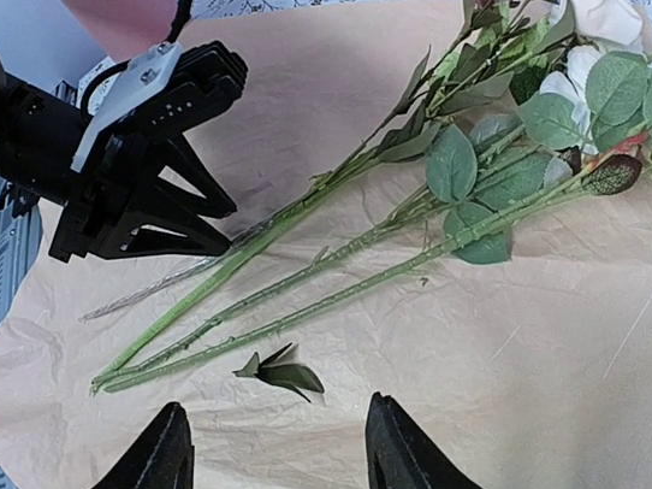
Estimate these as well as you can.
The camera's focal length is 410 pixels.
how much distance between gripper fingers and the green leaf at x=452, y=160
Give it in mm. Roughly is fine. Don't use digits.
One hundred seventy-six millimetres
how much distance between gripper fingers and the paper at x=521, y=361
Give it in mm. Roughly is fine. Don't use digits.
One hundred forty-seven millimetres
